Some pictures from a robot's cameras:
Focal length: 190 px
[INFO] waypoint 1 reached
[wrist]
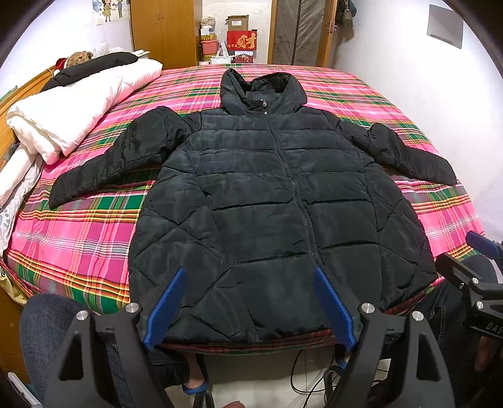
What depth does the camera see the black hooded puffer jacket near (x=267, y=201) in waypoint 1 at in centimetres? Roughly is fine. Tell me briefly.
About 30 centimeters.

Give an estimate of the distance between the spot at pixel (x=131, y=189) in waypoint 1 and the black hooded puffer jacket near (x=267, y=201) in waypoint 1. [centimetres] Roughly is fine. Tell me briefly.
Somewhere around 28 centimeters.

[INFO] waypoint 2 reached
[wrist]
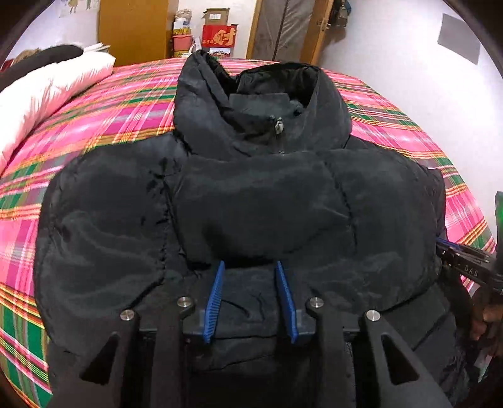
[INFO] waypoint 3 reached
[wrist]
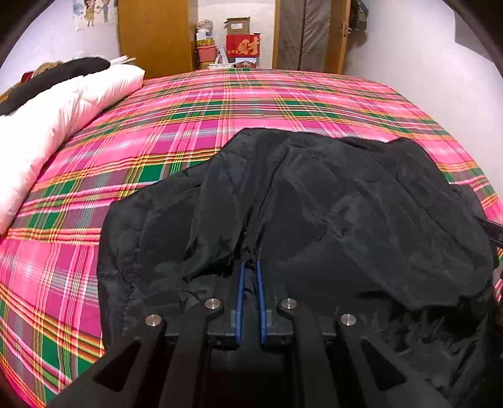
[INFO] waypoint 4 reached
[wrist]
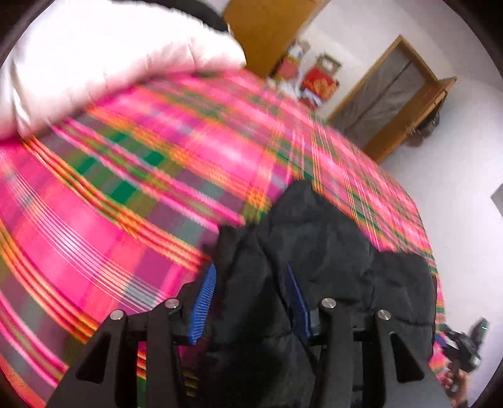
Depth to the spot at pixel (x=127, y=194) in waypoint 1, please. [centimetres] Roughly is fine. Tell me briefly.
Its depth is about 34 centimeters.

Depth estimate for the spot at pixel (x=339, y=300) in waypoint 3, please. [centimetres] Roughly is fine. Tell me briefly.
The depth is 11 centimeters.

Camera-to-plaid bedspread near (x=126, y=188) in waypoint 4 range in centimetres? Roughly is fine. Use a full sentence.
The camera is 21 centimeters from the plaid bedspread near (x=126, y=188) in waypoint 4.

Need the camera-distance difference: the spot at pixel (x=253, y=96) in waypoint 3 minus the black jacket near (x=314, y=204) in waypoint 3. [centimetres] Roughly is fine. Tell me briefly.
It's 33 centimeters farther away.

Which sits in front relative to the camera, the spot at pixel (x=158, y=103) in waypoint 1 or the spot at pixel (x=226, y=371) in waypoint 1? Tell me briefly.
The spot at pixel (x=226, y=371) in waypoint 1.

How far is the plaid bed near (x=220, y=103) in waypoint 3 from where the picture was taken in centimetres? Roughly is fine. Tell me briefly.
It's 42 centimeters away.

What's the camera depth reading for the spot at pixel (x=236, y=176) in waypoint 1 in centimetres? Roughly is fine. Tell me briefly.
I'd say 33 centimeters.

